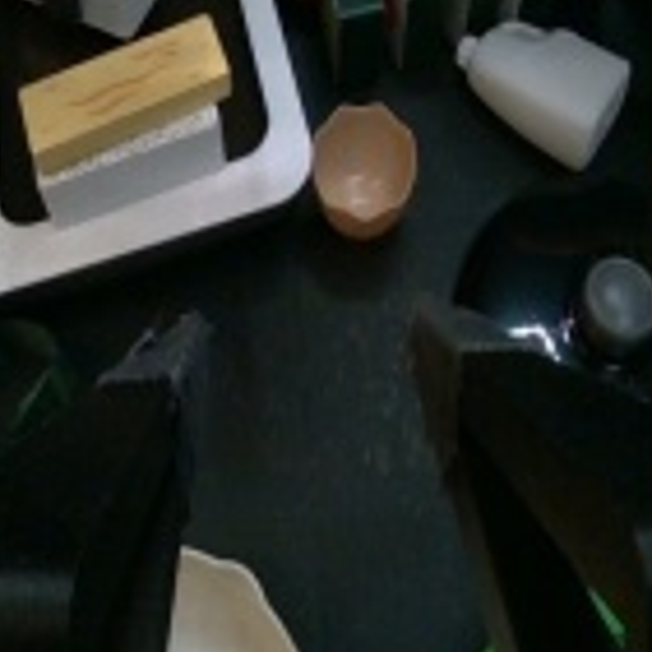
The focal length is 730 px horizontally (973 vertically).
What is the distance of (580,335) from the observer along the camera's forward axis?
0.282 metres

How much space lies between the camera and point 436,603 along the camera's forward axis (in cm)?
25.9

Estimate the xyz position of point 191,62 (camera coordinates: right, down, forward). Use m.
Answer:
(-0.051, -0.075, 0.268)

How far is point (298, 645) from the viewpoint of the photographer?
252 mm

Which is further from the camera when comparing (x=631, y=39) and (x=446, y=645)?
(x=631, y=39)

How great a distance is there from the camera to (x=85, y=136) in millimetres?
256

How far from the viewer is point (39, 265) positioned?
0.272 meters

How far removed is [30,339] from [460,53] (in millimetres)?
217

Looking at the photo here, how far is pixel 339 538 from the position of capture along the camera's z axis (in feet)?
0.876

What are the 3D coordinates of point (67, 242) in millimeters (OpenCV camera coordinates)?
(-100, -24, 275)

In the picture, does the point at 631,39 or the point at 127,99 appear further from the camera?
the point at 631,39

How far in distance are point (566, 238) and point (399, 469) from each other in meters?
0.106

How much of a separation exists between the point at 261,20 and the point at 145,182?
86 millimetres

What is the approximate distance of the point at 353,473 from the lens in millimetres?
276

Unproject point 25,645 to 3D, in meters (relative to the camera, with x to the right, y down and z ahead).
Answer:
(-0.029, 0.023, 0.070)

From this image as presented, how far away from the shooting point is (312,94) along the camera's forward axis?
348 mm

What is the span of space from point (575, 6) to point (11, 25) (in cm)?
27.9

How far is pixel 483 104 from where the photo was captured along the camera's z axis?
0.348 m

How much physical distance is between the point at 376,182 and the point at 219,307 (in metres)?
0.078
